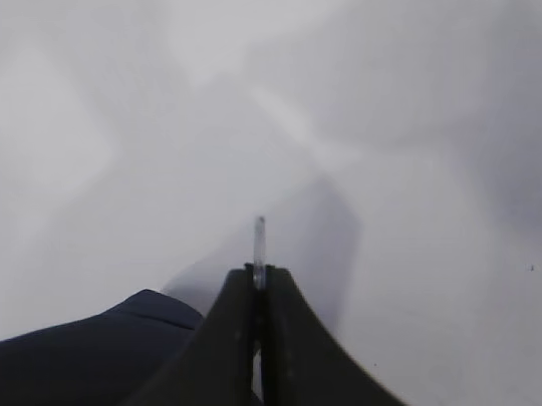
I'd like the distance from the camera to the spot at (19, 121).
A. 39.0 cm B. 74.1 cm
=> A
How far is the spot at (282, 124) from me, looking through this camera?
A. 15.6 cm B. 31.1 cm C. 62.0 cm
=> B
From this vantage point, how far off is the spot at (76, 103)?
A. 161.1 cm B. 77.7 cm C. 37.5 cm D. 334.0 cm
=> C
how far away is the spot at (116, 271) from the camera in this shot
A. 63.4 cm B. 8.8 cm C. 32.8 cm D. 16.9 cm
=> C
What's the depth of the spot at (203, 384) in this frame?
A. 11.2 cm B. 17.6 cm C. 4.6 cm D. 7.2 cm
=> D
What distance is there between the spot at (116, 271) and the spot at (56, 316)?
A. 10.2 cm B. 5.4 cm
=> B
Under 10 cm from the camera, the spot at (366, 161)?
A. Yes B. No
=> B
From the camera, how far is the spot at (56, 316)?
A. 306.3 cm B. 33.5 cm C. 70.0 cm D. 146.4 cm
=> B
